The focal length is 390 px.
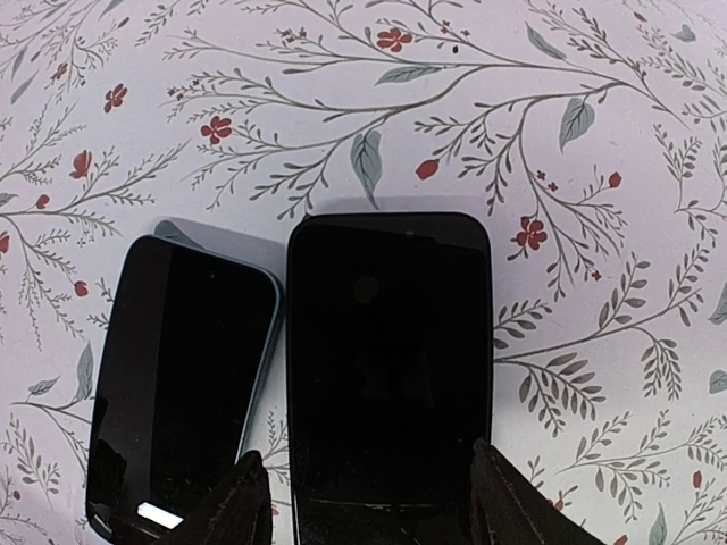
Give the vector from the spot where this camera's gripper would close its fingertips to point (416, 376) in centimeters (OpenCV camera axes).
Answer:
(1.6, -1.7, 3.3)

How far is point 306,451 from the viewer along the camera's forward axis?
0.125 meters

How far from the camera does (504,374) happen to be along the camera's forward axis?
0.133 m

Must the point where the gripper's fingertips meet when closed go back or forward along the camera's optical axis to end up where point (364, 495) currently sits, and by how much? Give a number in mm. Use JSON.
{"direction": "forward", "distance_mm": 29}

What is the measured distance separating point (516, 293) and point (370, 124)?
8.8cm

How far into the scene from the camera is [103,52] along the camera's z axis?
0.168 metres

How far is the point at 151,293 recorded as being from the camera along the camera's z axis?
0.135 meters

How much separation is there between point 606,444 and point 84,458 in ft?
0.762

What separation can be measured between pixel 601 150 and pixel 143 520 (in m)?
0.257

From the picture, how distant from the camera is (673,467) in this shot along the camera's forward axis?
0.121m

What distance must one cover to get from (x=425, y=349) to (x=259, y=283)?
0.202ft

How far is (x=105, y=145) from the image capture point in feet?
0.516

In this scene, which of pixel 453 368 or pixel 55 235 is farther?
pixel 55 235

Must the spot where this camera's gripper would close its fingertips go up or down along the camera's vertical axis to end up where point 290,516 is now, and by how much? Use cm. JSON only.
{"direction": "down", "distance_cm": 4.4}

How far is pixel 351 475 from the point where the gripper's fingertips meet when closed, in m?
0.036

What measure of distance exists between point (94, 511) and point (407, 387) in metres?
0.157

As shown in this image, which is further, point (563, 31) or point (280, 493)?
point (563, 31)

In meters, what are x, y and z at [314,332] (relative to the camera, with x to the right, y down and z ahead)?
(-0.017, 0.021, 0.130)

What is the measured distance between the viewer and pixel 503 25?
156 mm

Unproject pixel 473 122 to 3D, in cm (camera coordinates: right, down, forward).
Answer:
(4.5, -6.1, 14.8)

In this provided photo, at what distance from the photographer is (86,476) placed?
0.134 metres

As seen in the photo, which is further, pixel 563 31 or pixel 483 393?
pixel 563 31

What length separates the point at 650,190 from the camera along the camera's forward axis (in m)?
0.140

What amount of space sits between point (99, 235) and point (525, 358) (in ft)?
0.623

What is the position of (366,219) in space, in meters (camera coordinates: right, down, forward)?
(0.000, -0.018, 0.136)
